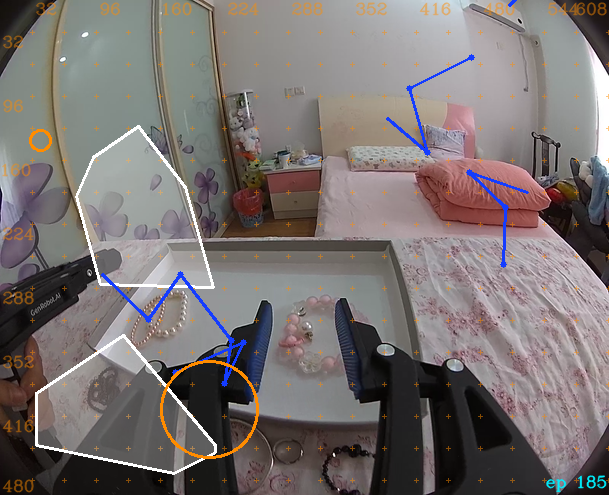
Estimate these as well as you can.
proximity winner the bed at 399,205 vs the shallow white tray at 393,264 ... the shallow white tray
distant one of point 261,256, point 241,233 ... point 241,233
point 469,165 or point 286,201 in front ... point 469,165
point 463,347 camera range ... 169 mm
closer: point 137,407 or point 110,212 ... point 137,407
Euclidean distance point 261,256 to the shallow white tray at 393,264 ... 166 mm
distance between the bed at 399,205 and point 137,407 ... 1216 mm
